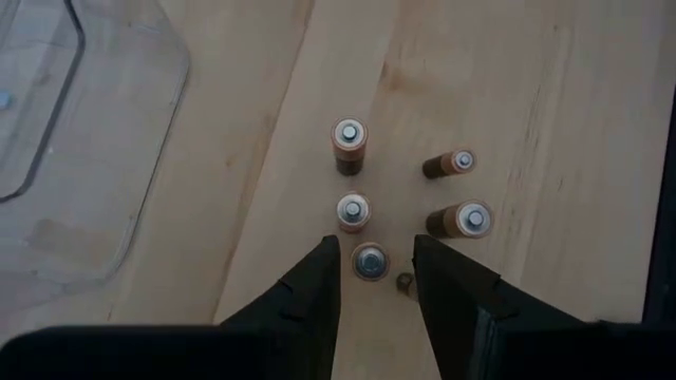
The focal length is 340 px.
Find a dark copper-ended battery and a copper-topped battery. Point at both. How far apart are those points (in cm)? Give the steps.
Dark copper-ended battery: pixel (349, 132), depth ~ 12.7 cm
Copper-topped battery: pixel (456, 163), depth ~ 13.1 cm
Difference in the image plane ~ 4.3 cm
Depth difference = 13.1 - 12.7 = 0.4 cm
Straight-line distance = sqrt(difference in the image plane**2 + depth difference**2) = sqrt(4.3**2 + 0.4**2) = 4.3 cm
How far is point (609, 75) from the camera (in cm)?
17.8
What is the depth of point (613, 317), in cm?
16.1
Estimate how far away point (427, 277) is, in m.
0.090
